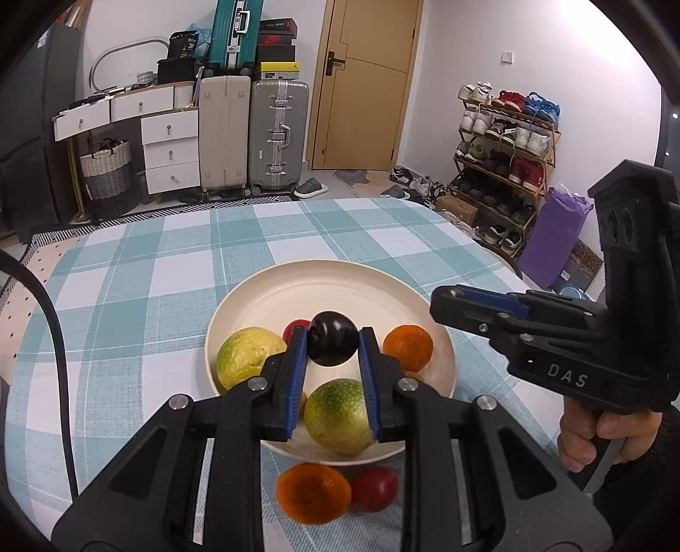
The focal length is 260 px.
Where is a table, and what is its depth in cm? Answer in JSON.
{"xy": [140, 272], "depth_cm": 30.2}
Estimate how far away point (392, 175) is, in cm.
248.3
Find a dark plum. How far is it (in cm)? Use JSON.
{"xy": [332, 343], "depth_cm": 12.1}
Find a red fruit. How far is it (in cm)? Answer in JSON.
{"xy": [375, 488], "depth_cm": 12.5}
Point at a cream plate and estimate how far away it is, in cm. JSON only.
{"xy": [323, 285], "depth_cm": 31.5}
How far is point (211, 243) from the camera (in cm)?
38.0
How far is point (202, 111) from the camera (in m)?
1.275
